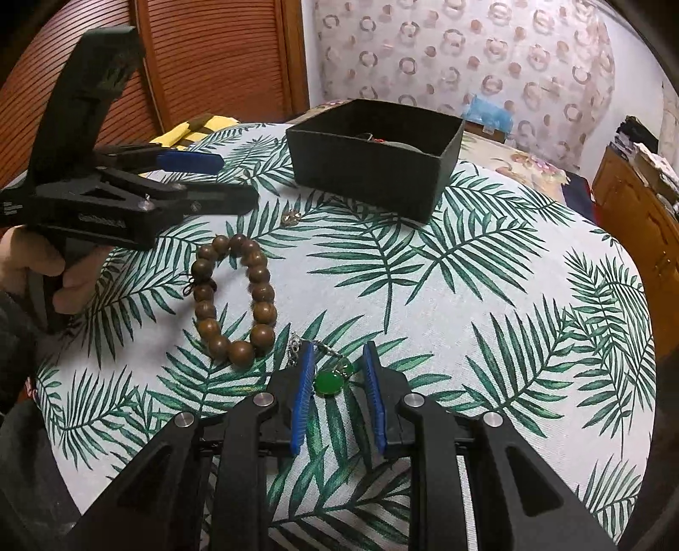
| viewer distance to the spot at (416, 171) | 158 mm |
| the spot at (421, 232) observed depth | 183 mm |
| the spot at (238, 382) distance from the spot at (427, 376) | 97 mm |
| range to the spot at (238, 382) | 124 mm |
